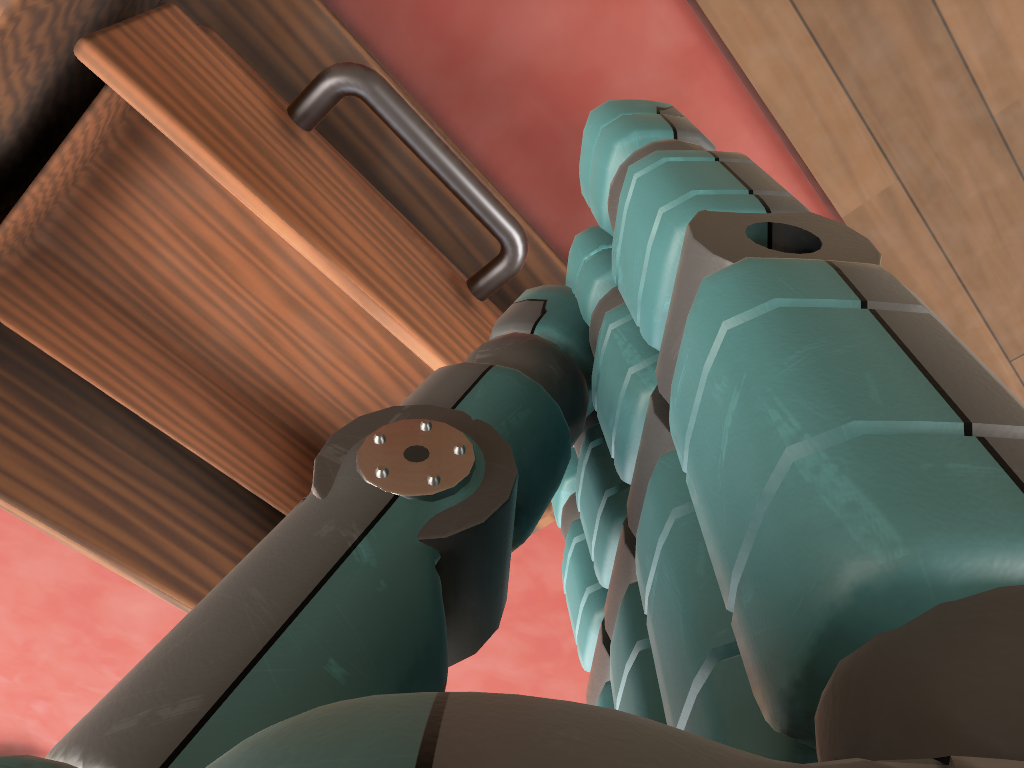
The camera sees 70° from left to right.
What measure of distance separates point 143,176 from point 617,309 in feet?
0.966

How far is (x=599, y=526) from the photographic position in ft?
0.469

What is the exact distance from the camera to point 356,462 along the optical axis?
11.2cm

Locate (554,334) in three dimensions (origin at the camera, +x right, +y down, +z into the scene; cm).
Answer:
(0.9, -1.0, 15.4)

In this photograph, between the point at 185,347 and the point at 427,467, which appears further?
the point at 185,347

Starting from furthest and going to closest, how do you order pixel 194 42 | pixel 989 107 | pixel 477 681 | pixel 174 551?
pixel 989 107 > pixel 477 681 > pixel 174 551 > pixel 194 42

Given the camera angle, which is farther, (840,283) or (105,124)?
(105,124)

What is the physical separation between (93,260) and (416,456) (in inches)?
13.12

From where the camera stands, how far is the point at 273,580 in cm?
9.2

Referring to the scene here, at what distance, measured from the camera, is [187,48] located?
26.4cm

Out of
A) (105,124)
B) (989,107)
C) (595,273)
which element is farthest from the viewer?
(989,107)

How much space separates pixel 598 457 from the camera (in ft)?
0.486

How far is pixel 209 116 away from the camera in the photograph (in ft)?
0.820

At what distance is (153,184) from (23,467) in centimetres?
14.2

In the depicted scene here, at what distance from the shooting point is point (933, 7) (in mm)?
980

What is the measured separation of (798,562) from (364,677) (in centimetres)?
5.4

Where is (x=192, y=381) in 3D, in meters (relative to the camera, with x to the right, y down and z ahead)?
(-0.171, -0.001, 0.392)

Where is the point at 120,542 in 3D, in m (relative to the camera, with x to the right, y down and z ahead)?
(-0.183, 0.074, 0.343)

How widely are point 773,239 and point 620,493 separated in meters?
0.057

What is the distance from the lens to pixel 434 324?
29.4cm

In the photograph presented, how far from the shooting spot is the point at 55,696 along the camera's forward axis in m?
0.654

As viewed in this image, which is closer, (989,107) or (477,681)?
(477,681)

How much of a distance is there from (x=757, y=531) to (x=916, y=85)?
3.926 ft
